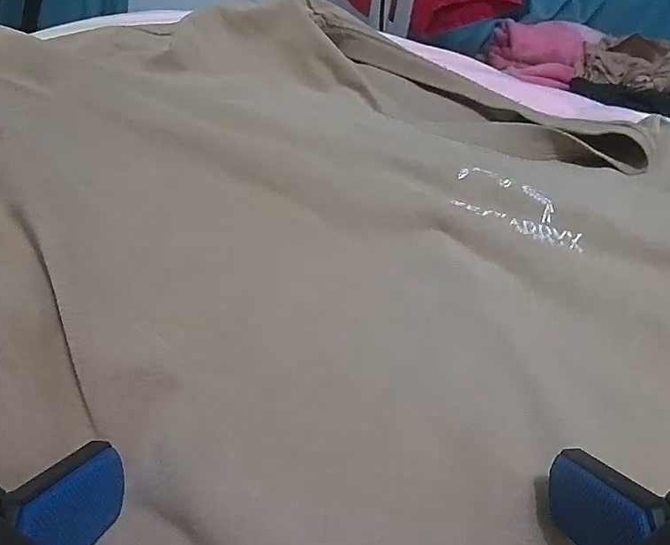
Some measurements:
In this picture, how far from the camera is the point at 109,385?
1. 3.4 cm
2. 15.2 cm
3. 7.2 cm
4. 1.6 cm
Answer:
2.
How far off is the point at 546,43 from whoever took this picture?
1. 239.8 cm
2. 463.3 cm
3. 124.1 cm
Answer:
3.
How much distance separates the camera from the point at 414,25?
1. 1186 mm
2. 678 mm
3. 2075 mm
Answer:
1.
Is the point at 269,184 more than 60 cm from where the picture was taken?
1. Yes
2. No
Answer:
2.
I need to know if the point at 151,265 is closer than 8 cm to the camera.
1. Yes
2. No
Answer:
2.
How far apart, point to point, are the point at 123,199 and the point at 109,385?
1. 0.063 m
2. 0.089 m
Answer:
2.
